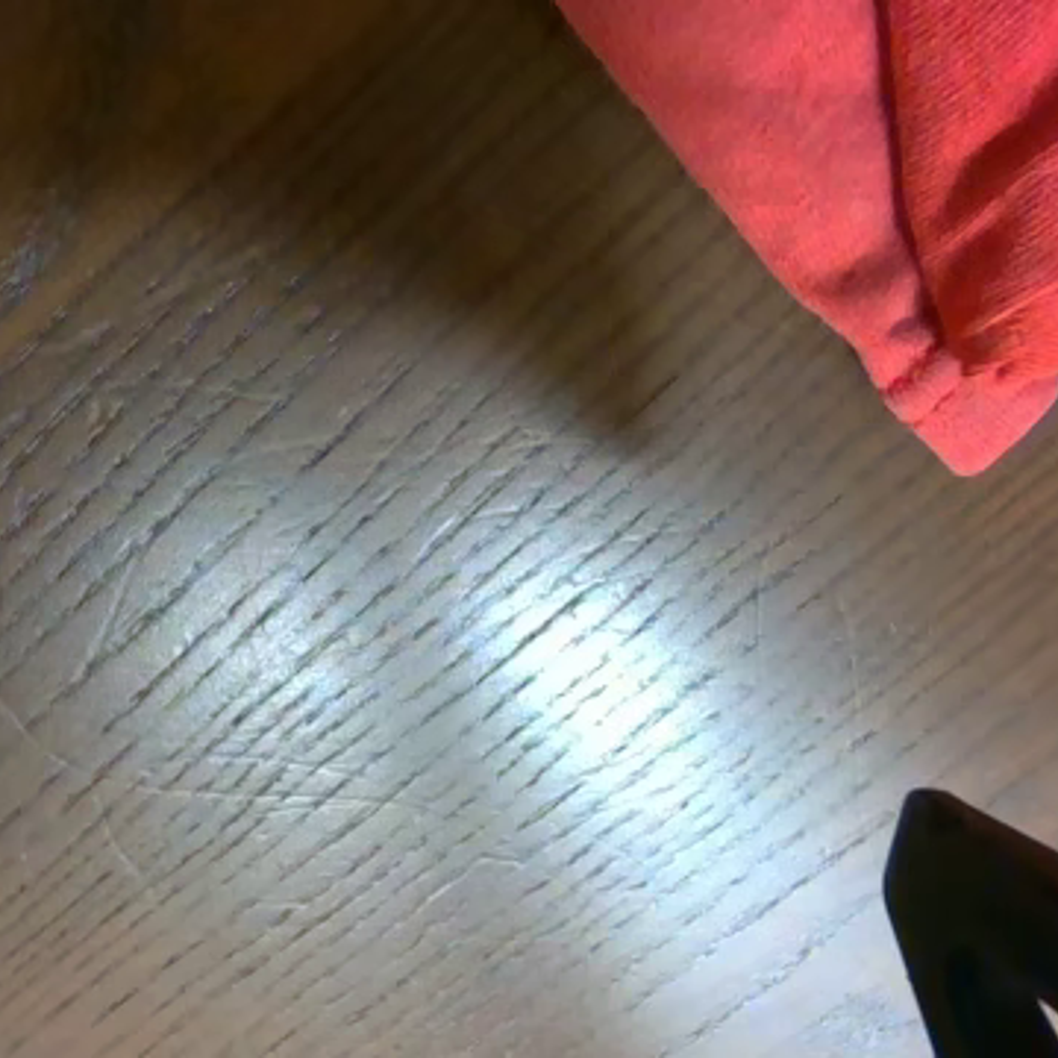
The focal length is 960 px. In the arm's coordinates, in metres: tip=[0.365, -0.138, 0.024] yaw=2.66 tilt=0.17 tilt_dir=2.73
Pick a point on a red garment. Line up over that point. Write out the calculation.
Red garment: at (1012, 177)
Going straight down, the gripper lands at: (366, 681)
Offset right in the picture ≈ 0.065 m
Offset up in the picture ≈ 0.064 m
Picture right, in the arm's axes = (cos(yaw), sin(yaw)) = (cos(2.66), sin(2.66)) = (-0.886, 0.463)
Picture up, in the arm's axes = (-sin(yaw), cos(yaw)) = (-0.463, -0.886)
Move = offset right * picture right + offset up * picture up = 0.065 * (-0.886, 0.463) + 0.064 * (-0.463, -0.886) = (-0.087, -0.027) m
Goal = tip + move = (0.365, -0.138) + (-0.087, -0.027) = (0.278, -0.165) m
Distance to move = sqrt((-0.087)^2 + (-0.027)^2) = 0.091 m
Lined up before the move (within 0.02 m)? 0.091 >= 0.02, so no
